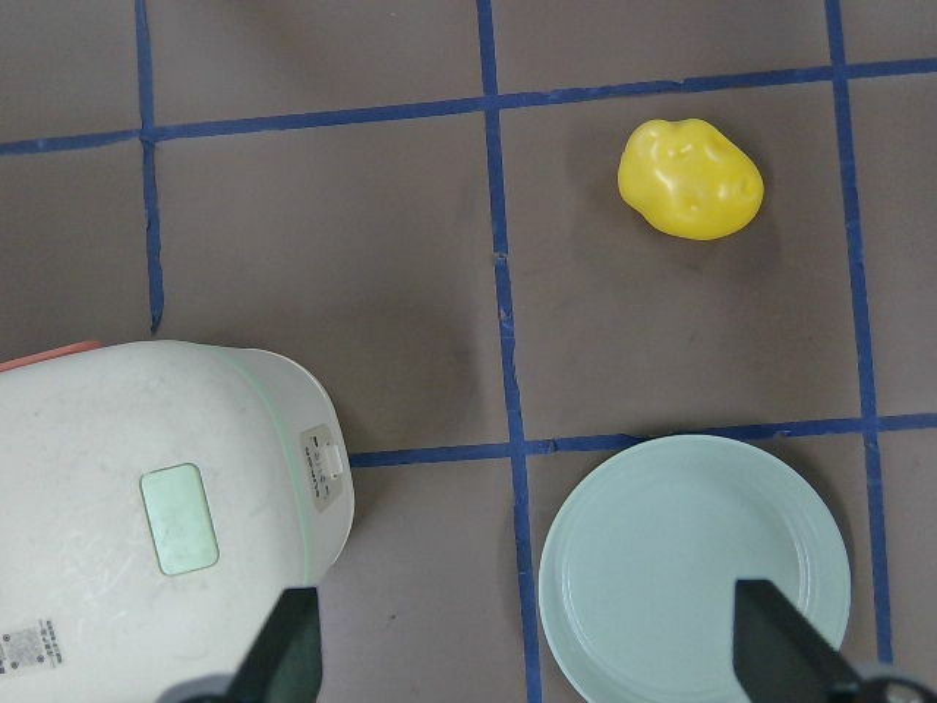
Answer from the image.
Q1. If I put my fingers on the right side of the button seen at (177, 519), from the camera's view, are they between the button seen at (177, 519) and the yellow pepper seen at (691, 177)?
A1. Yes.

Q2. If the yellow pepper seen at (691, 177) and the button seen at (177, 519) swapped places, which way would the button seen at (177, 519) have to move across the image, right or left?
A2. Right.

